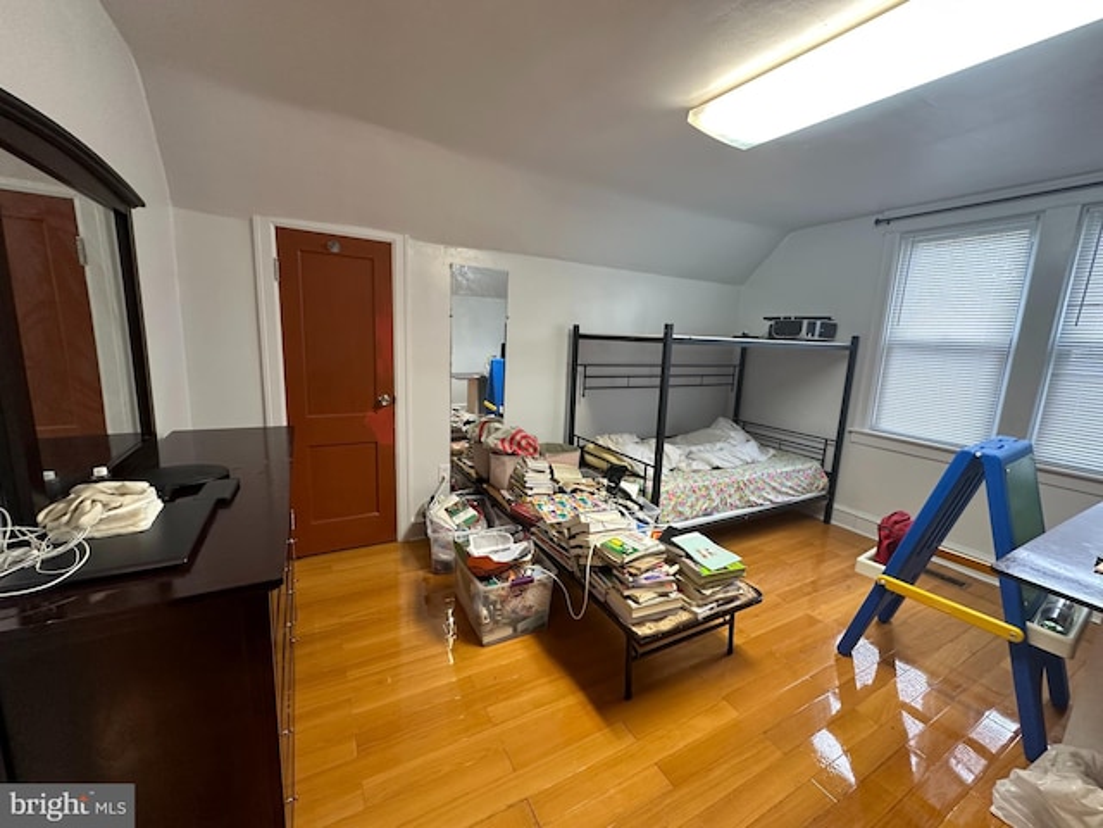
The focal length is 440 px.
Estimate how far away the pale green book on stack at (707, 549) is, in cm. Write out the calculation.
Opposite edges: (670, 538), (743, 567)
Actual size ≈ 34.3 cm
Size in the image = √((743 − 670)² + (567 − 538)²) = 79 px
Depth = focal length × actual size ÷ size in the image = 440 × 34.3 ÷ 79 = 191.0 cm
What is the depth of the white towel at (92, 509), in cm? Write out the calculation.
Opposite edges: (39, 511), (161, 511)
Actual size ≈ 25.5 cm
Size in the image = 161 − 39 = 122 px
Depth = focal length × actual size ÷ size in the image = 440 × 25.5 ÷ 122 = 92.0 cm
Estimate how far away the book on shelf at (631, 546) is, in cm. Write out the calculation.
Opposite edges: (602, 557), (658, 540)
Actual size ≈ 24.6 cm
Size in the image = √((658 − 602)² + (557 − 540)²) = 59 px
Depth = focal length × actual size ÷ size in the image = 440 × 24.6 ÷ 59 = 183.5 cm
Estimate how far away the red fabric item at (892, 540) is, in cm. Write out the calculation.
Opposite edges: (906, 511), (874, 560)
Actual size ≈ 28.5 cm
Size in the image = √((906 − 874)² + (560 − 511)²) = 59 px
Depth = focal length × actual size ÷ size in the image = 440 × 28.5 ÷ 59 = 212.5 cm
